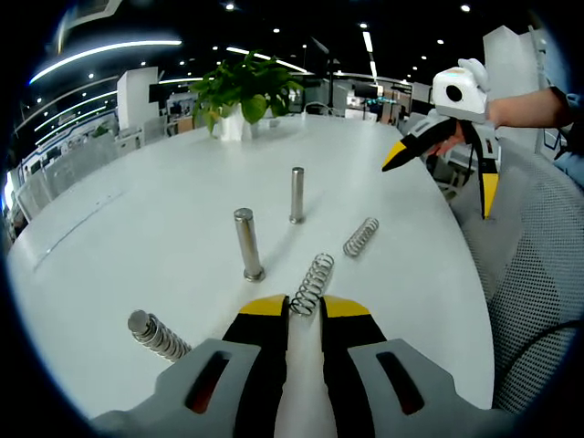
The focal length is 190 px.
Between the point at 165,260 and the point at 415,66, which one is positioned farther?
the point at 415,66

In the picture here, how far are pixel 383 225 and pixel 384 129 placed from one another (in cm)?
108.6

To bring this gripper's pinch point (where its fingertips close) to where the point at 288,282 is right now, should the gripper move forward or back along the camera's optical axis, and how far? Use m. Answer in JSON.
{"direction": "forward", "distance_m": 0.023}

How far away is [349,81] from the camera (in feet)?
15.583

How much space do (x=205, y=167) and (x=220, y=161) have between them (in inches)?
1.68

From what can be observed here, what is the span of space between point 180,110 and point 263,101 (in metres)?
5.309

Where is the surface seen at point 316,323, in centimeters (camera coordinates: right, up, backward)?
(1.1, -7.1, -11.0)

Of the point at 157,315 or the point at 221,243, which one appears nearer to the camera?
the point at 157,315

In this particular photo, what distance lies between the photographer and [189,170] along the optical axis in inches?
13.78

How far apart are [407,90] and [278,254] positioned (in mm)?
6275

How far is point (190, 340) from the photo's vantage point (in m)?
0.089

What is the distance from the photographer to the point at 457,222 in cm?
21.6

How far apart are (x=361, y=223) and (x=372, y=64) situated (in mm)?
6076

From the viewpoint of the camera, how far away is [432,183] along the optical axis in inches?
12.59

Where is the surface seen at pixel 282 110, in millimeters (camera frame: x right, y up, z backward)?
(-57, 339, -580)

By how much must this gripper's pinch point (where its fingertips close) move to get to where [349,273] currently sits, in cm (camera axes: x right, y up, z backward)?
(3.7, 1.0, -3.1)

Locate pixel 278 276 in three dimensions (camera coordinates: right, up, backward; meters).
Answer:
(-0.016, -0.049, -0.144)

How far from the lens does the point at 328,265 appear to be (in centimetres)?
15.3

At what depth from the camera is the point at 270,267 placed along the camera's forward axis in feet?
0.494

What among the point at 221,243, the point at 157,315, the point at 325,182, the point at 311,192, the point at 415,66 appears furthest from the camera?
the point at 415,66

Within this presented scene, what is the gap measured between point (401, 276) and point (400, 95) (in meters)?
5.875

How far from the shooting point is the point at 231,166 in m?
0.356

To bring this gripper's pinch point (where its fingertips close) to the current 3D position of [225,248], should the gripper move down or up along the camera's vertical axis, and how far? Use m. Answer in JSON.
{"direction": "up", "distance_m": 0.025}

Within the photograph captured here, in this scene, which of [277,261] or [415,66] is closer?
[277,261]

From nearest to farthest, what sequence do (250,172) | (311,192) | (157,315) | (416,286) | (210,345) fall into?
(210,345) < (157,315) < (416,286) < (311,192) < (250,172)

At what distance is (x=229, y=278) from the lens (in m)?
0.138

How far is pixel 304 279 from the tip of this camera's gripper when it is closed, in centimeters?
2.7
